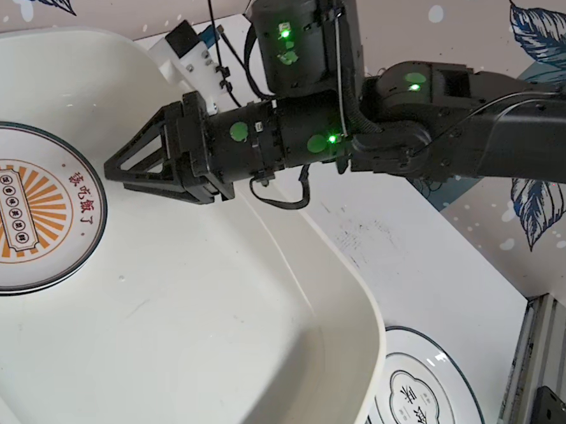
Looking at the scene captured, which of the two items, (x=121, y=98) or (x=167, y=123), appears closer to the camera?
(x=167, y=123)

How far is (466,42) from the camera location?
0.736 m

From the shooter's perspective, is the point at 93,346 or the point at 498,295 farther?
the point at 498,295

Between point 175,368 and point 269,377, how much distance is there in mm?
103

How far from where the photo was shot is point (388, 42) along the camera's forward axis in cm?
79.6

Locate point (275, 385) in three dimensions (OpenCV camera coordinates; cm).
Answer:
(-1.0, 16.8, 44.0)

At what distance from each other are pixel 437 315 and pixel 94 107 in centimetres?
53.4

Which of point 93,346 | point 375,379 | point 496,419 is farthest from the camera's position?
point 496,419

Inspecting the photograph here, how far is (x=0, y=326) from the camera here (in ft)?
1.071

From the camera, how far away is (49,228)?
1.250ft

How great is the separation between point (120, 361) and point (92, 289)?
0.071 metres

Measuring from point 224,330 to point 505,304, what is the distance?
1.678ft

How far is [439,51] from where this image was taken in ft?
2.498

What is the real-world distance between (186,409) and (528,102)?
345mm

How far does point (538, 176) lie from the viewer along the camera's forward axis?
1.069ft

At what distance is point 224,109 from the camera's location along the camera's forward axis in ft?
1.281

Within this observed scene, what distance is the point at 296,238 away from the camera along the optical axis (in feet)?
1.583

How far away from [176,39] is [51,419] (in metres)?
0.319

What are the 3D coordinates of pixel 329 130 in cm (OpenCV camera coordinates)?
(3.3, -5.8, 34.6)

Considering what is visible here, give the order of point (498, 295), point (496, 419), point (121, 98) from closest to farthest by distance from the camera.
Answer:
point (121, 98) → point (496, 419) → point (498, 295)

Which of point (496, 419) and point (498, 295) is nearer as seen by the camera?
point (496, 419)

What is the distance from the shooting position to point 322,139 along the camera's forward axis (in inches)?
13.72

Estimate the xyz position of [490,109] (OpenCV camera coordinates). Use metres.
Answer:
(0.133, -0.062, 0.313)
